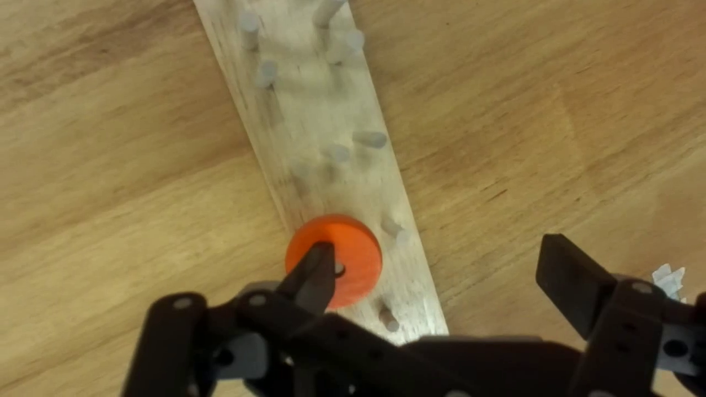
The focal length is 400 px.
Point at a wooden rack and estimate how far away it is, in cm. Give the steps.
Pixel: (309, 121)
Endpoints: (268, 185), (391, 142)
Size in the image = √((391 − 268)² + (185 − 142)²) = 130 px
True size ≈ 5.6 cm
Distance from the camera = focal length × true size / size in the image = 400 × 5.6 / 130 = 17.2 cm
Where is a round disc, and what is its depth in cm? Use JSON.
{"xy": [358, 275], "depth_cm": 16.3}
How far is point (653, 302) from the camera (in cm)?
10.9
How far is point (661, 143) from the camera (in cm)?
21.7
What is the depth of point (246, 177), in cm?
16.9
